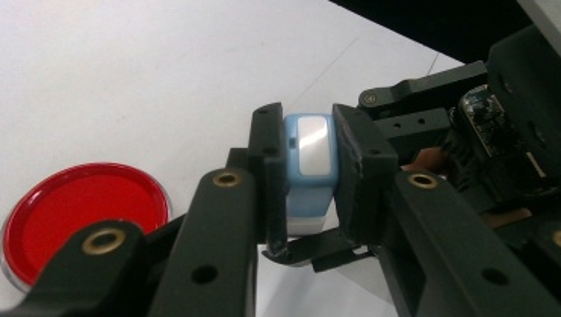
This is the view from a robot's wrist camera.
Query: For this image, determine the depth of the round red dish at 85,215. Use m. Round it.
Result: Roughly 0.17 m
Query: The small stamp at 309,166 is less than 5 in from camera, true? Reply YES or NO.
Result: YES
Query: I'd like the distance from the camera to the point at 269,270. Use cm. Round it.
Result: Roughly 18 cm
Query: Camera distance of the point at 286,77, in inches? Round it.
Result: Roughly 12 in
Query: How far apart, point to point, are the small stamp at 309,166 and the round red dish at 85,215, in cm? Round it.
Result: Roughly 14 cm
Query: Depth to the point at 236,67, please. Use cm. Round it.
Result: Roughly 30 cm
